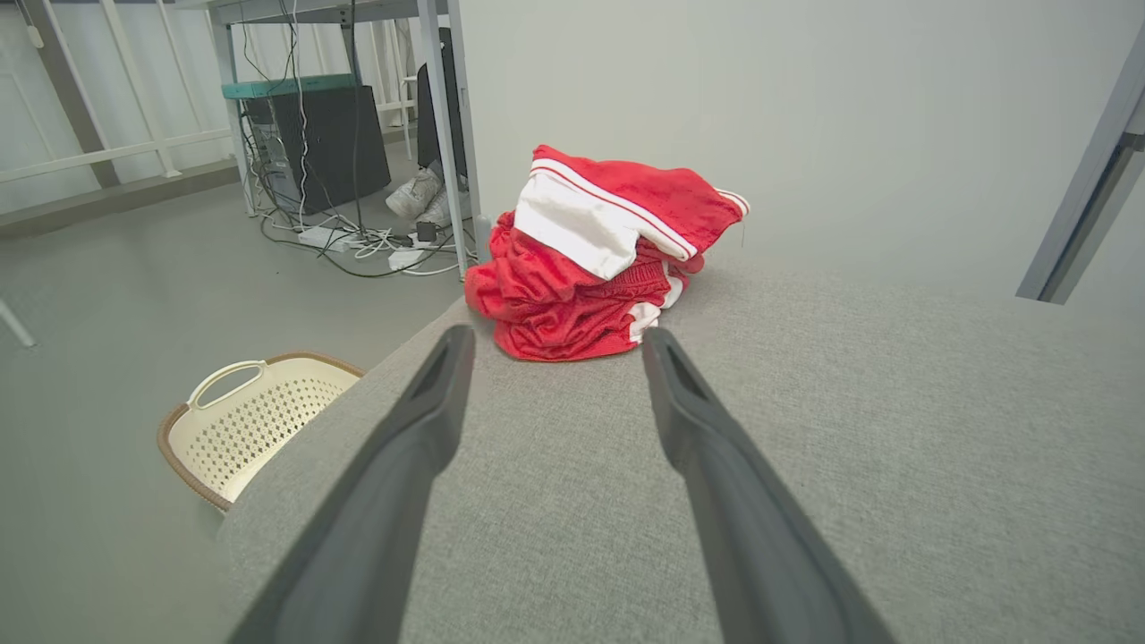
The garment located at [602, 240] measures 6 inches across.
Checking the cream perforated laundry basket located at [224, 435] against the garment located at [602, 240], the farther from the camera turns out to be the cream perforated laundry basket.
